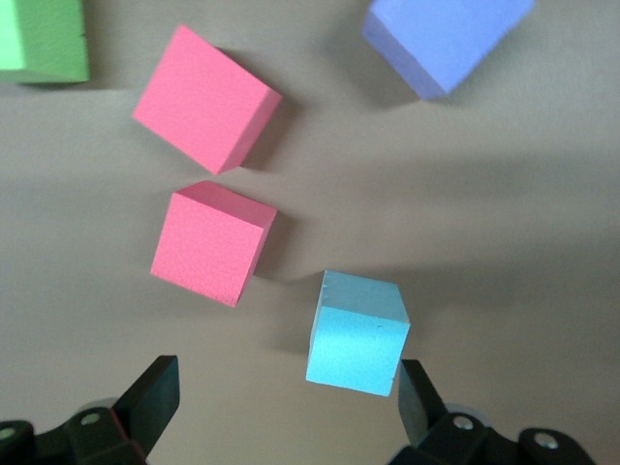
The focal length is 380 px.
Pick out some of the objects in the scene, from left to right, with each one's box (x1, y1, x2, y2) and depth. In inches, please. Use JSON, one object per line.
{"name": "green cube", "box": [0, 0, 89, 83], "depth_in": 8.9}
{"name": "pink cube", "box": [133, 25, 281, 173], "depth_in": 8.4}
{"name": "pink cube", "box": [151, 181, 277, 307], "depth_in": 9.3}
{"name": "light blue cube", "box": [306, 270, 410, 396], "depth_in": 9.6}
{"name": "blue cube", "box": [362, 0, 535, 100], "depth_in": 7.8}

